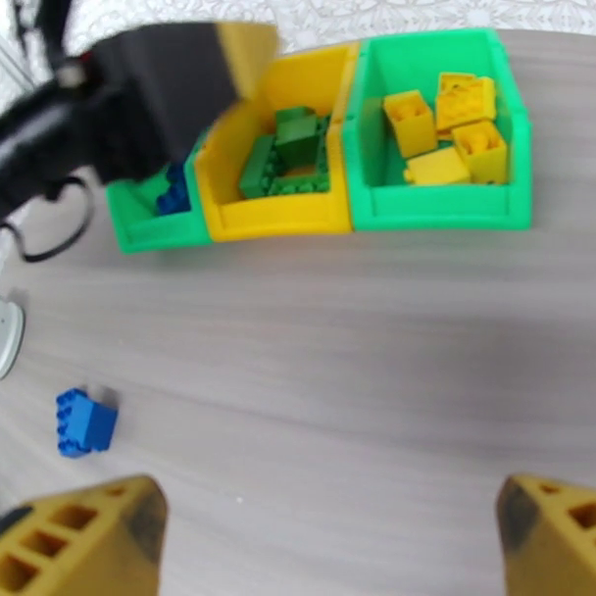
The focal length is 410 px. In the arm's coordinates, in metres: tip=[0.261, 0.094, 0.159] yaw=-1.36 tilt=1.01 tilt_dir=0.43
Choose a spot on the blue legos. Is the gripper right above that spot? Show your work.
Blue legos: at (84, 424)
Where the gripper would land: (425, 500)
Offset right in the image ~ -0.268 m
Offset up in the image ~ 0.046 m
Image right, in the arm's axes = (cos(yaw), sin(yaw)) = (cos(-1.36), sin(-1.36)) = (0.209, -0.978)
Image up, in the arm's axes = (-sin(yaw), cos(yaw)) = (0.978, 0.209)
Move = offset right * image right + offset up * image up = -0.268 * (0.209, -0.978) + 0.046 * (0.978, 0.209) = (-0.011, 0.272) m
Target = tip + move = (0.261, 0.094) + (-0.011, 0.272) = (0.250, 0.366) m
Distance to move = sqrt((-0.011)**2 + 0.272**2) = 0.272 m
Lined up (within 0.02 m)? 0.272 >= 0.02, so no
